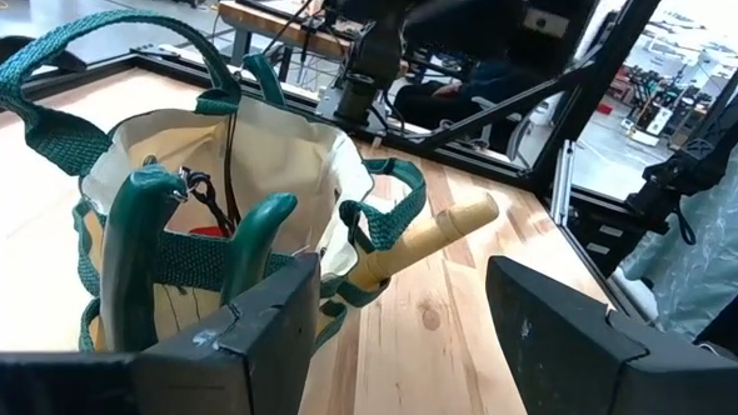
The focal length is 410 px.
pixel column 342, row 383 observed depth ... 28.5 centimetres
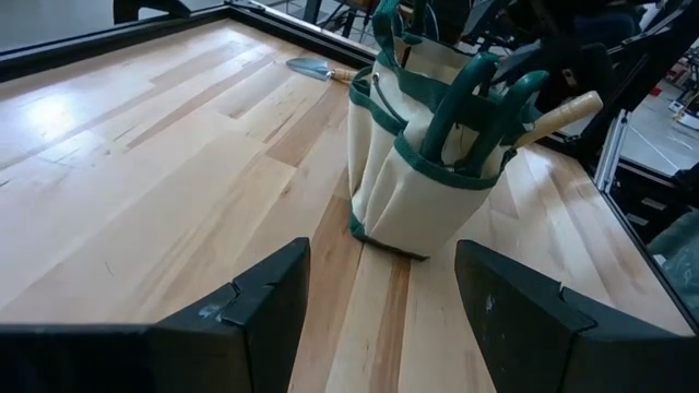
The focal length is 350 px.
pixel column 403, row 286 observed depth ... 29.7 centimetres
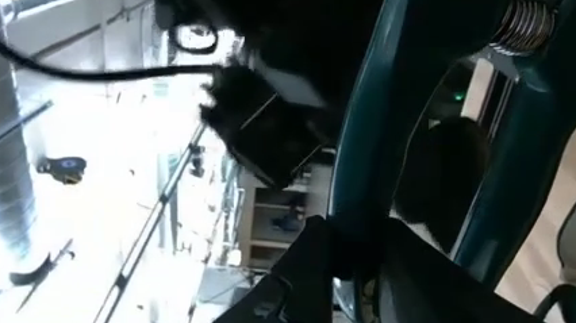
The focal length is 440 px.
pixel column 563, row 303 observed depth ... 24.4 centimetres
